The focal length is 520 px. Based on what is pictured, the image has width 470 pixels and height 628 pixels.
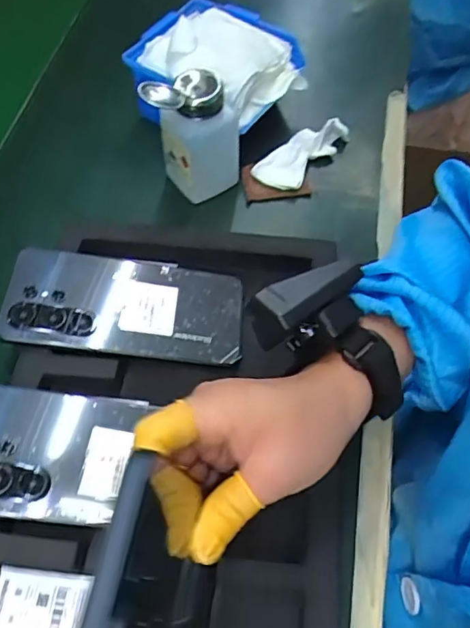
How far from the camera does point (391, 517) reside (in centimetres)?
35.1

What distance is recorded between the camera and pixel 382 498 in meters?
0.353

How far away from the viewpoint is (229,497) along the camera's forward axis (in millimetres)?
248

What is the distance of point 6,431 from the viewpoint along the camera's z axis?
325 millimetres

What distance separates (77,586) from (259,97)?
0.415 metres

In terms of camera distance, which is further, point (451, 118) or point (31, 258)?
point (451, 118)

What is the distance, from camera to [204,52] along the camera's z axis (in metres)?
0.473

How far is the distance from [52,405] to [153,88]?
0.775 feet

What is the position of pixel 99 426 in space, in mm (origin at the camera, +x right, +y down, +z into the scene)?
(-87, 72, 335)

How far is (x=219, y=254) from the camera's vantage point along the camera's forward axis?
415 millimetres

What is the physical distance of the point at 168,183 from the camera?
0.480m

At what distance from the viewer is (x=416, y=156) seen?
80.8cm

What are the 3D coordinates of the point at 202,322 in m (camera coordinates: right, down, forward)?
(-0.024, 0.006, 0.387)

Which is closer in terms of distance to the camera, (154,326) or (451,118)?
(154,326)

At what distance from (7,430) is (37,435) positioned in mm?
19

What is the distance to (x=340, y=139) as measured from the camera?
1.691 ft

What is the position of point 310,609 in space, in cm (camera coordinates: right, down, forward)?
(4.2, 16.4, 28.9)

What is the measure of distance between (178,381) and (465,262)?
8.13 inches

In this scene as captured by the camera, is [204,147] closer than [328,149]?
Yes

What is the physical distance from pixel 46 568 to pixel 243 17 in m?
0.513

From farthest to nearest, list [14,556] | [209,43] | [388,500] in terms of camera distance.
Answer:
[209,43] → [388,500] → [14,556]

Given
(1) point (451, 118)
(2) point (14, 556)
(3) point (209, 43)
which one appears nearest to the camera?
(2) point (14, 556)

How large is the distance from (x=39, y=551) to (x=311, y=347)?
199 millimetres
